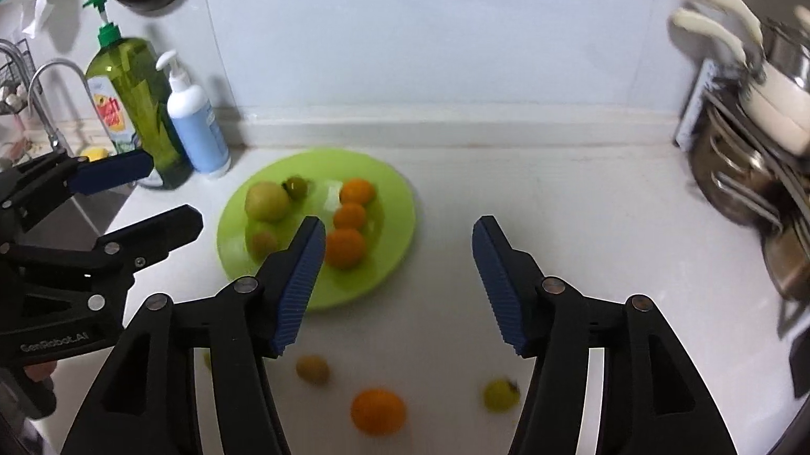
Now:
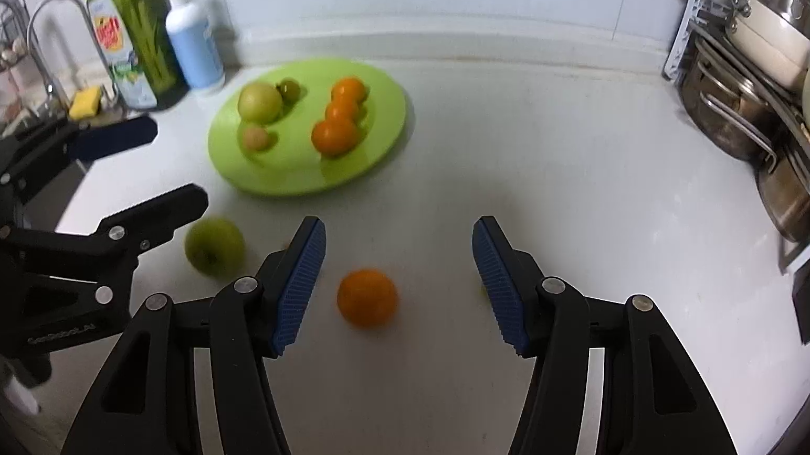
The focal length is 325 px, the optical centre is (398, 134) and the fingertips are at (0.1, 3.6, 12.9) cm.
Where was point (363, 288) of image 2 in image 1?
[374, 407]
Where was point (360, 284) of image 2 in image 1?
[371, 404]
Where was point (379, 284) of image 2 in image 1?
[388, 402]
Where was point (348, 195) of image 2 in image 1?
[359, 313]
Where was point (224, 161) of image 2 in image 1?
[231, 256]
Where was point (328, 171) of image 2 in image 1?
[338, 282]
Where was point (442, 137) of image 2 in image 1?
[453, 230]
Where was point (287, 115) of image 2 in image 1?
[295, 211]
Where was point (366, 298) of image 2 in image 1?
[376, 414]
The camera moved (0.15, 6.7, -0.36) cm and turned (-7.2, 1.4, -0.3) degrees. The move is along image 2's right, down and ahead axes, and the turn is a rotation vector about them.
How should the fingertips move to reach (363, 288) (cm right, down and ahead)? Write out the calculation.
In image 1: (374, 407)
Lens distortion: too large to triangulate
Estimated depth ≈ 18.3 cm
Right of the camera ≈ -2.1 cm
Down from the camera ≈ 9.5 cm
Offset = (right, down, depth) − fingertips = (-2.1, 9.5, 18.3) − (0.1, 3.6, 12.9) = (-2.2, 5.9, 5.4) cm
Between the fingers? no
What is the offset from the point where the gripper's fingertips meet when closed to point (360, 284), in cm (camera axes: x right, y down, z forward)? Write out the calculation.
In image 1: (371, 404)
Lens distortion: too large to triangulate
Estimated depth ≈ 18.5 cm
Right of the camera ≈ -2.3 cm
Down from the camera ≈ 9.3 cm
Offset = (right, down, depth) − fingertips = (-2.3, 9.3, 18.5) − (0.1, 3.6, 12.9) = (-2.4, 5.7, 5.6) cm
Between the fingers? no
